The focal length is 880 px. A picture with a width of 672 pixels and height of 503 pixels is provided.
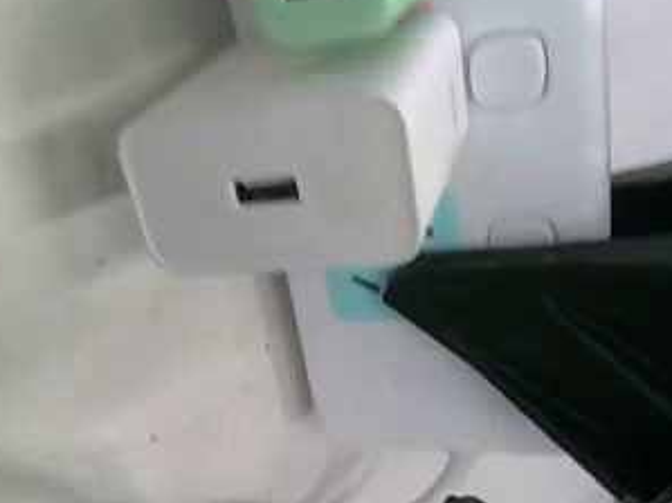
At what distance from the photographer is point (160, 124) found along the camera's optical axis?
15.9cm

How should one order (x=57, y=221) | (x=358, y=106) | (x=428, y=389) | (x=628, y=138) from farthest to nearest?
(x=628, y=138) → (x=428, y=389) → (x=57, y=221) → (x=358, y=106)

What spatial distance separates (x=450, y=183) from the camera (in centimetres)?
20.4

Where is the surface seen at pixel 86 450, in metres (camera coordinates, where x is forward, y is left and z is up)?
(0.193, 0.057, -0.046)

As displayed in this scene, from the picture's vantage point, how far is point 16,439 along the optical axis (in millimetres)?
178

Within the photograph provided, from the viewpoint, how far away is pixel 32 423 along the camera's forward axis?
18.1 cm

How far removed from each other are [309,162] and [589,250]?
0.243 ft

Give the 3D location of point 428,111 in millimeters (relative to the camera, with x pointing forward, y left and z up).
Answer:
(161, -16, 24)

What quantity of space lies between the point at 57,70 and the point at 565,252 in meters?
0.114

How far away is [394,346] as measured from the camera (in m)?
0.229

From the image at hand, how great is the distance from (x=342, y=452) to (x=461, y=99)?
0.136 metres

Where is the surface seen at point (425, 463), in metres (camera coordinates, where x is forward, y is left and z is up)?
(0.327, -0.033, -0.080)

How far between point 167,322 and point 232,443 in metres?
0.045

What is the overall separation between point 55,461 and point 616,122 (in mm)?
352

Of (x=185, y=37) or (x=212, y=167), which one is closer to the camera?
(x=212, y=167)

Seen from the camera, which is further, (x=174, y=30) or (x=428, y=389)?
(x=428, y=389)

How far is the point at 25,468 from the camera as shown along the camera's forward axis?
0.590 ft

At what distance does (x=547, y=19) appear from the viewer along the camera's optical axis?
0.611ft

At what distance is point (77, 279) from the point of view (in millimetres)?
188

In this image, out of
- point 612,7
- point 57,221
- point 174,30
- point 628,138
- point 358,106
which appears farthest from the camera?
point 628,138

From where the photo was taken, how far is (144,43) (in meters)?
0.199

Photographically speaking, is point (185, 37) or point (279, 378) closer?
point (185, 37)

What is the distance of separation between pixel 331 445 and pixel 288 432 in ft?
0.081
